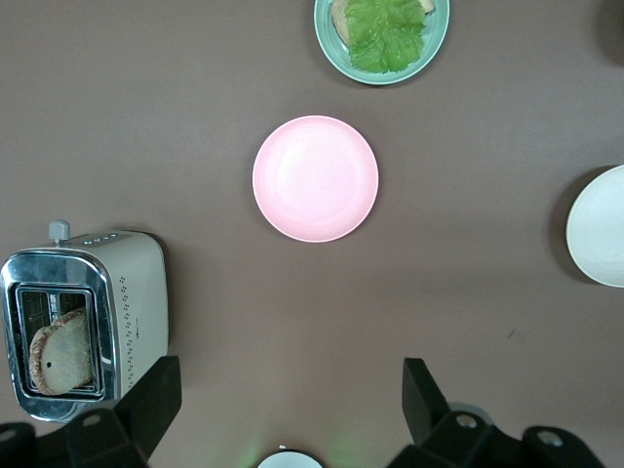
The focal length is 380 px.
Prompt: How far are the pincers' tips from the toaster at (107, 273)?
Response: 42.1 cm

